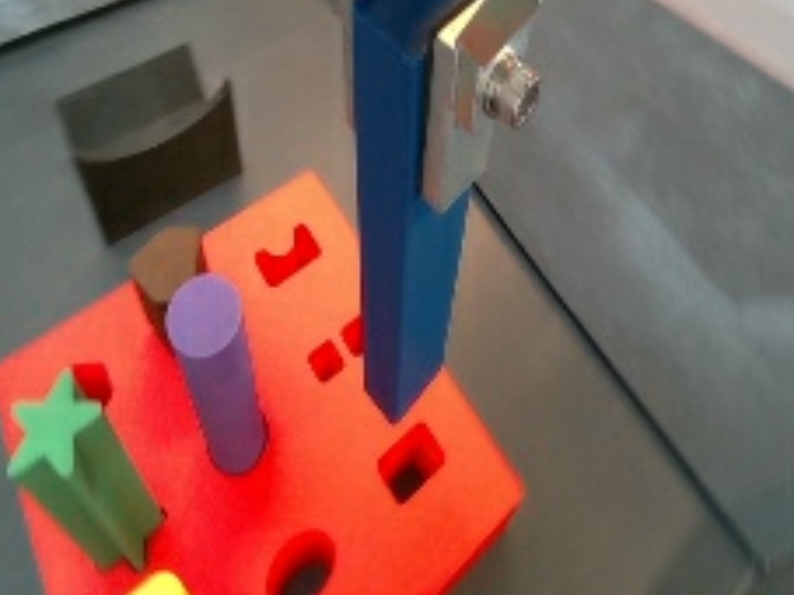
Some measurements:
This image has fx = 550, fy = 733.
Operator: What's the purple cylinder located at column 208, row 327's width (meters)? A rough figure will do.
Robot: approximately 0.03 m
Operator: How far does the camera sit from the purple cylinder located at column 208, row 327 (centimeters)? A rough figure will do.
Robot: approximately 23 cm
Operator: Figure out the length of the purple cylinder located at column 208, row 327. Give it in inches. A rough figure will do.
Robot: approximately 4 in
